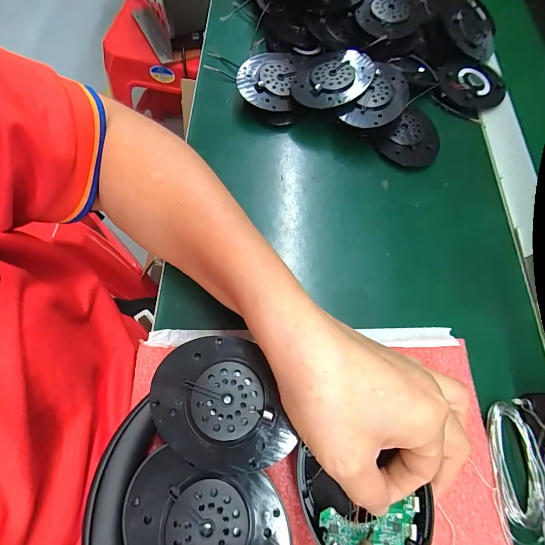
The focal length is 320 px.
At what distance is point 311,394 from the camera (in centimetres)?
14.2

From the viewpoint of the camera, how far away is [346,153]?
30.3 cm

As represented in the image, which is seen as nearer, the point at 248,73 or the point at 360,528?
the point at 360,528

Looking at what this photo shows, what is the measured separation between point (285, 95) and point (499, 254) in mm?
239

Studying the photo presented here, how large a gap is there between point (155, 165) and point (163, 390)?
138 mm

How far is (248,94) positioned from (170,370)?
0.253m

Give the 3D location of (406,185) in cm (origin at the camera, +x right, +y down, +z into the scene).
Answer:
(12.5, -8.1, 29.4)

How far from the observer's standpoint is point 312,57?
33.5 cm

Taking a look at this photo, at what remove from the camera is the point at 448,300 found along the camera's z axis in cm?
25.2

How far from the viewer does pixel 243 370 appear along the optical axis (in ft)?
0.613

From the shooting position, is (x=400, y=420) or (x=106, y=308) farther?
(x=106, y=308)

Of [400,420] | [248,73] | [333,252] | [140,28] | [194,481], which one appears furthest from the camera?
[140,28]

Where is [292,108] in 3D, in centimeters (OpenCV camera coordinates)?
(1.9, -15.4, 29.8)

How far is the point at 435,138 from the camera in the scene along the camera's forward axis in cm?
31.1

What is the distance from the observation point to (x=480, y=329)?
24.6 centimetres

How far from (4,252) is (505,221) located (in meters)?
0.379

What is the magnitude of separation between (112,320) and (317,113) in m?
0.272

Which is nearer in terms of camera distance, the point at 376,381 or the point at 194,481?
the point at 376,381

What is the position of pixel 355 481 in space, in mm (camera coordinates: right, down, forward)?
(37, 94, 142)

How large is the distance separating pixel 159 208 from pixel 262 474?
0.549 feet

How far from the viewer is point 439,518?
19.2 cm

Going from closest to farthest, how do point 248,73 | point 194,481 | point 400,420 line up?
point 400,420, point 194,481, point 248,73

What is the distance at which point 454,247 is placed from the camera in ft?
0.890
